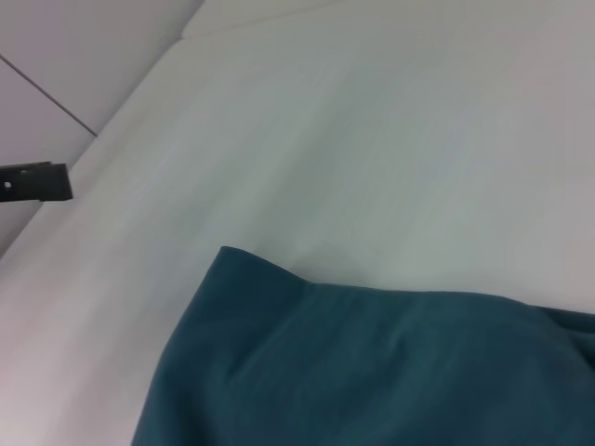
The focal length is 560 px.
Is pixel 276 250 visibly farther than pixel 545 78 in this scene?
Yes

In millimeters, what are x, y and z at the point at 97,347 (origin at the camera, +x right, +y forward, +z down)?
(-159, 440, 94)

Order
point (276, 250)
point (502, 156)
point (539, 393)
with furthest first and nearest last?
point (276, 250) > point (502, 156) > point (539, 393)

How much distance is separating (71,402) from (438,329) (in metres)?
0.293

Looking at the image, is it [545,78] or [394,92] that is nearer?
[545,78]

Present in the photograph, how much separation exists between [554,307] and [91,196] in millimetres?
555

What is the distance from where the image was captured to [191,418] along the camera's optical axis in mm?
306

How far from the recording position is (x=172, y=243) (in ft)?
1.530

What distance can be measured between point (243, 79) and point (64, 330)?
295mm

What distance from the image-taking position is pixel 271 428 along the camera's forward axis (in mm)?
279

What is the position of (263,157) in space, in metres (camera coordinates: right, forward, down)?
(-0.032, 0.456, -0.056)

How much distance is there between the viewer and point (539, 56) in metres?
0.325

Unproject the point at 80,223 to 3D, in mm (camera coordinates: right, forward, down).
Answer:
(-246, 629, -3)

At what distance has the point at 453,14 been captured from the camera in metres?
0.405

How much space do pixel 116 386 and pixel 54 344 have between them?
0.434 feet

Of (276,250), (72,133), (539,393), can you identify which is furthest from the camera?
(72,133)

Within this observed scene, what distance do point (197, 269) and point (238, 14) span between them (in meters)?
0.426

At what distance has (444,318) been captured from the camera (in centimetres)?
25.5

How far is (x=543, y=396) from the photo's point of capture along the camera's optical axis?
0.211 m

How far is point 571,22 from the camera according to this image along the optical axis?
325 mm

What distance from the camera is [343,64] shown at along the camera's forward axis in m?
0.464

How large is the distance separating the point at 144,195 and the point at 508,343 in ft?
1.373

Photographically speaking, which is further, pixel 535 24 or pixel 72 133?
pixel 72 133
